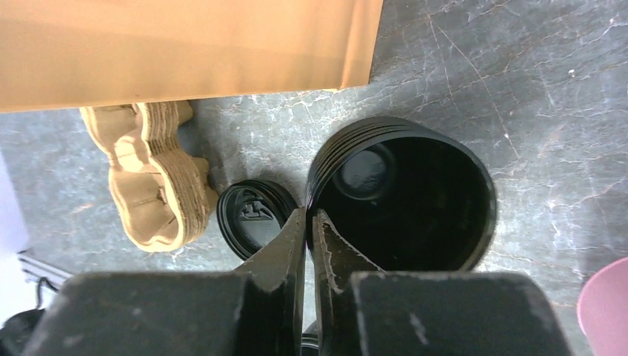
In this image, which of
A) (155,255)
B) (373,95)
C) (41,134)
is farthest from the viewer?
(41,134)

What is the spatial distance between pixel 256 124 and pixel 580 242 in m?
0.29

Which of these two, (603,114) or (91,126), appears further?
(91,126)

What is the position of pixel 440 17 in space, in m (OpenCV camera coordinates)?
(0.094, -0.119, 0.234)

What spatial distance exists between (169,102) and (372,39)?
0.20 m

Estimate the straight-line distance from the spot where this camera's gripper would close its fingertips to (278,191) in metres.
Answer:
0.17

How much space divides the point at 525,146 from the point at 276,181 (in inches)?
8.86

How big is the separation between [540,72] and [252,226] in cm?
28.7

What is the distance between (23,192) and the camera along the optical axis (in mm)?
655

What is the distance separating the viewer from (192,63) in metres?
0.10

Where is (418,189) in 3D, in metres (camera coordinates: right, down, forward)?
(0.074, 0.007, 0.223)

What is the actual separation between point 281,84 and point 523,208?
0.682 feet

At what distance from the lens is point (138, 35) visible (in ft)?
0.28

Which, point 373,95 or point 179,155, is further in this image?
point 179,155

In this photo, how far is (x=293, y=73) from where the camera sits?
16.0cm

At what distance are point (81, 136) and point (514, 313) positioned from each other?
1.999 feet

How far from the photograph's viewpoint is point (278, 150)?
33.2 centimetres

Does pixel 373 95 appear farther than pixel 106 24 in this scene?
Yes

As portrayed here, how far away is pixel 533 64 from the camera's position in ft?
0.71

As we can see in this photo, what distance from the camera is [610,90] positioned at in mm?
202

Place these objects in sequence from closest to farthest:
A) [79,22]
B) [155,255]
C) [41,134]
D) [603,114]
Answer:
1. [79,22]
2. [603,114]
3. [155,255]
4. [41,134]

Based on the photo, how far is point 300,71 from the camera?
166 millimetres

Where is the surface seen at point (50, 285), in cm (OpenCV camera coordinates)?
(-58.0, 23.6, 70.3)

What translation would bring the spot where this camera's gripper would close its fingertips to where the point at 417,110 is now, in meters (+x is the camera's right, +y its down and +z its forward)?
(0.087, -0.073, 0.109)

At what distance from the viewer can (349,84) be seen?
237 mm

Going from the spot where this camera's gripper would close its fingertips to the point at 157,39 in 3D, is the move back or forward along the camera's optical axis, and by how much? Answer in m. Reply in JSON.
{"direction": "back", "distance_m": 0.059}

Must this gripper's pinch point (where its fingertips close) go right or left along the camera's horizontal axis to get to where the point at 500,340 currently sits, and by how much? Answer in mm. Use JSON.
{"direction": "right", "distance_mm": 19}
